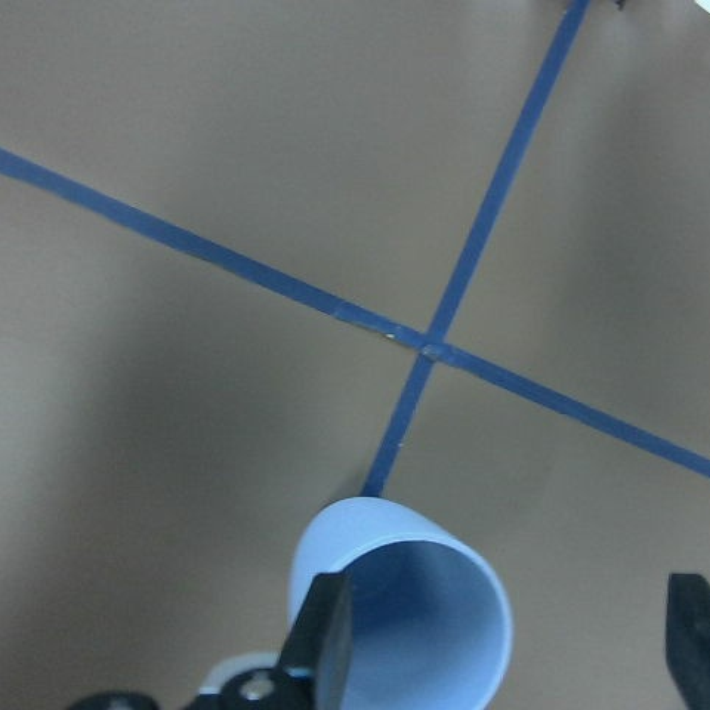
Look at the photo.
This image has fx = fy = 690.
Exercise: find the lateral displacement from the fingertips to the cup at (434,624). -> 2.1 cm left
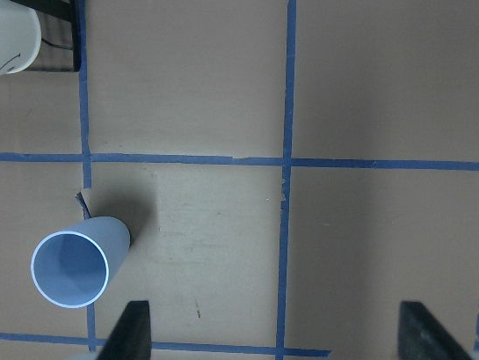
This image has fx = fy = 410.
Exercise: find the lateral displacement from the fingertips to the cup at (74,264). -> 20.3 cm left
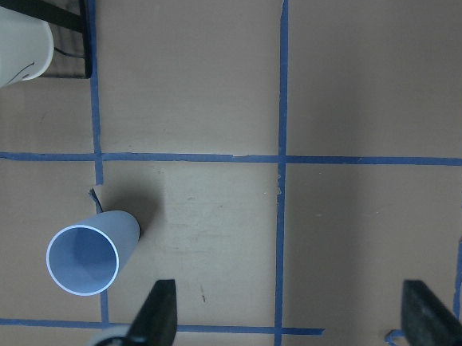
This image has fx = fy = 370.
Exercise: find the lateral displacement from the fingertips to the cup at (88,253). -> 22.5 cm left
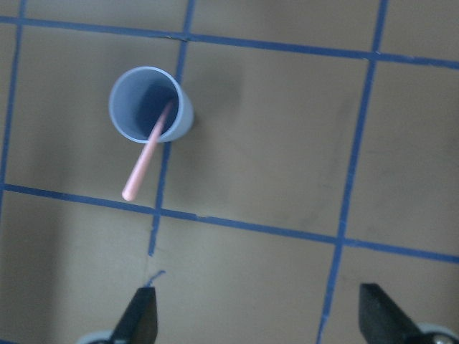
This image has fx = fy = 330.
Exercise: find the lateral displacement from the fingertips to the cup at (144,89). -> 11.4 cm left
